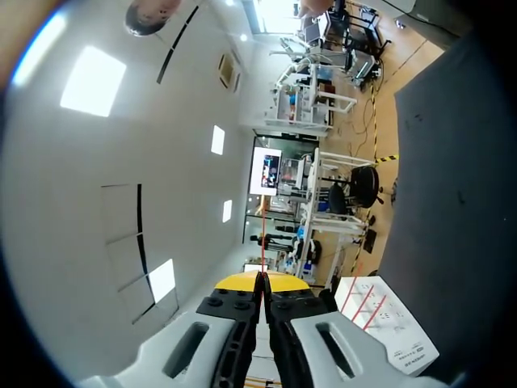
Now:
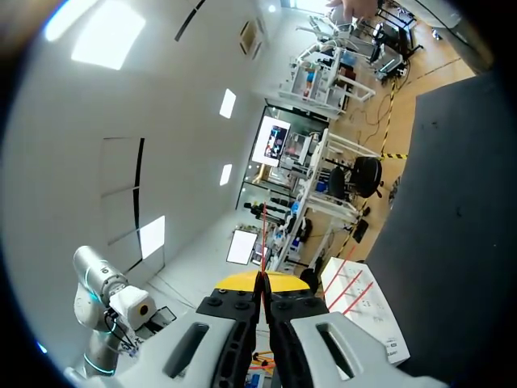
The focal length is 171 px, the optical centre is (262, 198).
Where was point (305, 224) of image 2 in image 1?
[314, 246]
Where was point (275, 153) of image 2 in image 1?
[271, 183]
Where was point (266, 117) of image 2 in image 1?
[257, 148]
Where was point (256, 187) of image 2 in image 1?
[259, 218]
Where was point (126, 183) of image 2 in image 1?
[129, 229]
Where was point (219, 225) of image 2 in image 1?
[228, 261]
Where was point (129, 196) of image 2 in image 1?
[134, 242]
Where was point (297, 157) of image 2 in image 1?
[294, 182]
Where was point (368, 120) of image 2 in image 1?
[356, 129]
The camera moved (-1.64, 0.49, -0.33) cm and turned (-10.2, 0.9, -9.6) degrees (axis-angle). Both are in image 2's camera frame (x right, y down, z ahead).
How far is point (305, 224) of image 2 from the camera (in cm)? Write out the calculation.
Same point in image 1: (314, 246)
Lens distortion: small
Corrected for the turn = (314, 246) rotated by (10.2, -0.9, 9.6) degrees = (303, 222)
Disparity in x = 303 - 305 = -2 px, too small to triangulate
Estimated depth ≈ 399.8 cm
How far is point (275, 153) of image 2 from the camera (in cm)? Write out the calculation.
Same point in image 1: (271, 183)
Lens distortion: small
Corrected for the turn = (271, 183) rotated by (10.2, -0.9, 9.6) degrees = (274, 153)
Disparity in x = 274 - 275 = -1 px, too small to triangulate
Estimated depth ≈ 215.3 cm
